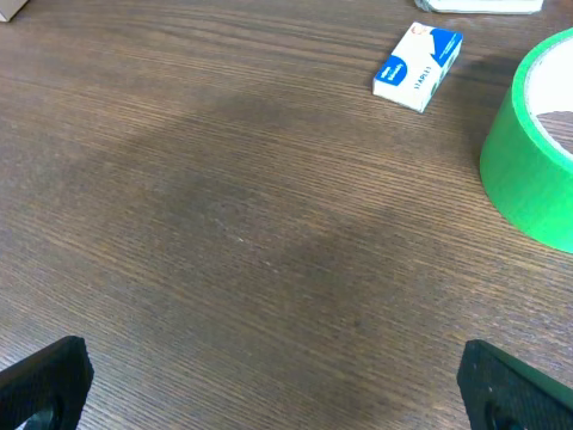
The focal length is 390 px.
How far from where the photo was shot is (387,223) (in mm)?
197

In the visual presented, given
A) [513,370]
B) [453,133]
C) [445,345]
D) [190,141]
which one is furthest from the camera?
[190,141]

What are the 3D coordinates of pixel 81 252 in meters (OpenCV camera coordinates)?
(-0.117, 0.021, 0.217)

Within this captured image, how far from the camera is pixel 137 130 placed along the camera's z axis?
0.833ft

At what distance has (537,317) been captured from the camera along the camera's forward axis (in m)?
0.167

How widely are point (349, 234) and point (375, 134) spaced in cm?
6.5

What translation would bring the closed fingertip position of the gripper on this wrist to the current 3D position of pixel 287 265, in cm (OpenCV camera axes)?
(0.3, -0.9, 10.0)

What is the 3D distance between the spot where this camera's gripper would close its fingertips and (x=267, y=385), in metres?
0.086

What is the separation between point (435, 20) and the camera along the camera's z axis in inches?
10.12

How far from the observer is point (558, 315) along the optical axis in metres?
0.166

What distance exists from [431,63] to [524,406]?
0.194 metres

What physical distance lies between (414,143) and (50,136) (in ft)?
0.793

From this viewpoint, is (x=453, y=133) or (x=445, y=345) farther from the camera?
(x=453, y=133)

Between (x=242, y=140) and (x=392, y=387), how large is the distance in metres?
0.156

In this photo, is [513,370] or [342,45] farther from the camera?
[342,45]

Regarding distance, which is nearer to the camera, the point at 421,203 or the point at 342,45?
the point at 421,203

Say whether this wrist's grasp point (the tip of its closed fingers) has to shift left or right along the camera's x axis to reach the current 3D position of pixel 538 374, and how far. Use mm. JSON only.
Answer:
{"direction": "right", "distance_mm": 51}

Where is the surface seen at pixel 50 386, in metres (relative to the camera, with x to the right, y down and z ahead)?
(-0.048, 0.035, 0.077)

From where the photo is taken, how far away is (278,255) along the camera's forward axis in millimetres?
198

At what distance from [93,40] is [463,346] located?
0.338m

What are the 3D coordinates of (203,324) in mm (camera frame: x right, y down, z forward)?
(-41, 53, 188)

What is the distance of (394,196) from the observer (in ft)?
0.667

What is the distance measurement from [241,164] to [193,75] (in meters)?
0.089

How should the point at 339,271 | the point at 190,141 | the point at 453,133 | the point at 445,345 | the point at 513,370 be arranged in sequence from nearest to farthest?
the point at 513,370 → the point at 445,345 → the point at 339,271 → the point at 453,133 → the point at 190,141

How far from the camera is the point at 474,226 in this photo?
0.621ft

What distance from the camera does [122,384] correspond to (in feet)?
0.592

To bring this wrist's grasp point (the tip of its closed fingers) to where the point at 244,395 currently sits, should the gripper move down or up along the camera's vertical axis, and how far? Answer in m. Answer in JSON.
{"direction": "down", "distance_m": 0.045}
